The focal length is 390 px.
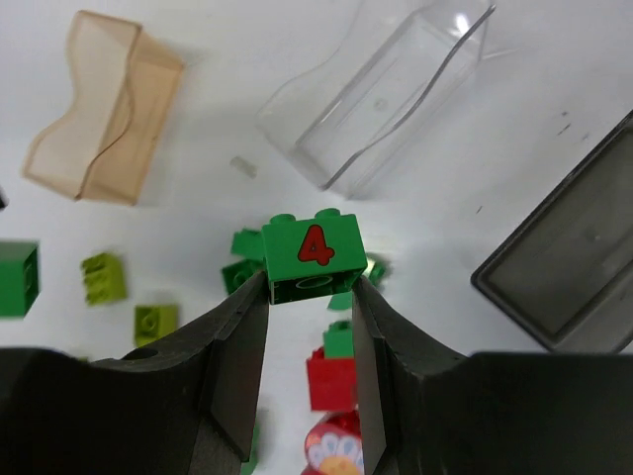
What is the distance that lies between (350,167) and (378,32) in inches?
4.66

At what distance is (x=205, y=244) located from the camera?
0.362 metres

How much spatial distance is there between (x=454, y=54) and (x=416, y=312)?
8.04 inches

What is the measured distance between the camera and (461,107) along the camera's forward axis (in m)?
0.300

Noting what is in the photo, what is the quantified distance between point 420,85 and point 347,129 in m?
0.068

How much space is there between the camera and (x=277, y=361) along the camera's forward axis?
32.9cm

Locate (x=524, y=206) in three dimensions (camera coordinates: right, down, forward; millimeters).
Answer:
(145, -21, 280)

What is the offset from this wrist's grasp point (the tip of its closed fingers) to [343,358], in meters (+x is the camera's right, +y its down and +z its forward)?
(0.019, 0.070, 0.131)

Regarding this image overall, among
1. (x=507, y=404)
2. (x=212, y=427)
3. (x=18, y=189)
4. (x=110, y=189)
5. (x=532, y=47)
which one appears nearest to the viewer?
(x=507, y=404)

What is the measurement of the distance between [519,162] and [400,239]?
0.104 metres

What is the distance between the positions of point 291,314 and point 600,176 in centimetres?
25.2

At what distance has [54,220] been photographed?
1.396ft

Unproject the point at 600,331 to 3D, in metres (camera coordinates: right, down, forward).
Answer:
(0.185, 0.064, 0.257)

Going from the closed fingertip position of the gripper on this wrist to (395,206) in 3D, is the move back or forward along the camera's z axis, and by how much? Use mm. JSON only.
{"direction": "forward", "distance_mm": 160}

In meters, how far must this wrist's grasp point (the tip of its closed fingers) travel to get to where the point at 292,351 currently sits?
0.195

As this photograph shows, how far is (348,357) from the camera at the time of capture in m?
0.279

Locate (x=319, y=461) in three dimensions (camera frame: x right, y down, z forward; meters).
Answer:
(-0.004, 0.164, 0.278)

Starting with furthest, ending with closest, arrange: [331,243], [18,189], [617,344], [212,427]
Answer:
[18,189] → [617,344] → [331,243] → [212,427]

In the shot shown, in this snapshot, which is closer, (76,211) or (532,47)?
(532,47)

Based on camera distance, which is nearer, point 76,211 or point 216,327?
point 216,327

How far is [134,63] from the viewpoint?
13.04 inches

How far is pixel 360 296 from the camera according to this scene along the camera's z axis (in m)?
0.118

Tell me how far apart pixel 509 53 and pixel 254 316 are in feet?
0.949

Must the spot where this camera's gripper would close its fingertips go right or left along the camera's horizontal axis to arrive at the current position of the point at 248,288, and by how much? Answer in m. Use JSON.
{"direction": "left", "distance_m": 0.019}

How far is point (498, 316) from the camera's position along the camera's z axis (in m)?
0.279

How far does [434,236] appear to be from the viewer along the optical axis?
0.298 meters

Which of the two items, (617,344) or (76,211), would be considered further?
(76,211)
